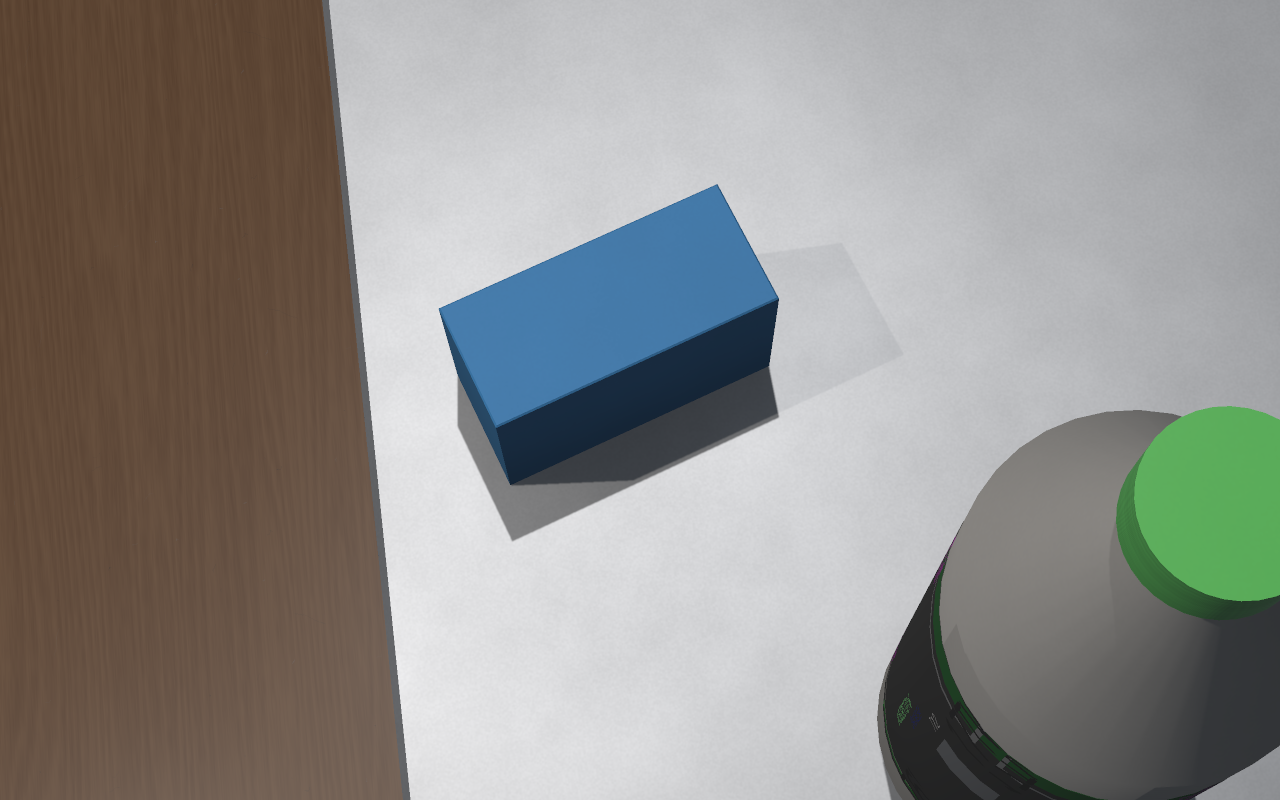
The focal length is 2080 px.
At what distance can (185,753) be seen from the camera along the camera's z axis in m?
1.109

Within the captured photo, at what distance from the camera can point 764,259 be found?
1.749ft

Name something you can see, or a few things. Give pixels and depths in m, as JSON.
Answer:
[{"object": "block", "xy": [613, 333], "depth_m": 0.476}]

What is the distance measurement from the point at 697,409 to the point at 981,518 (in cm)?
16.3

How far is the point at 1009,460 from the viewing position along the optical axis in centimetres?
37.2

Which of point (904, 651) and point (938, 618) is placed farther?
point (904, 651)

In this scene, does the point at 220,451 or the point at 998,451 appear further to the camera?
the point at 220,451

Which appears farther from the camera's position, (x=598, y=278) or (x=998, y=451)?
(x=998, y=451)

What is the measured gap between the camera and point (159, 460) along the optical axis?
1.160 meters

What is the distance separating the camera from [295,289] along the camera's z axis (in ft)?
3.910

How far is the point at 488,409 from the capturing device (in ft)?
1.545

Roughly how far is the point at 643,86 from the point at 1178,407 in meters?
0.161

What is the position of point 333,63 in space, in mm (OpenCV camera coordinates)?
(-81, -89, 553)

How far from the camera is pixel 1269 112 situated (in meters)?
0.545

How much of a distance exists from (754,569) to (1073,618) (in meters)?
0.174

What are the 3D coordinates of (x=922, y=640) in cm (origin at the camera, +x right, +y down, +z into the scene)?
(5.5, 4.7, 40.8)

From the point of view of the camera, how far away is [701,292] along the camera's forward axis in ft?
1.572

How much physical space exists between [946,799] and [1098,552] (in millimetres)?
130
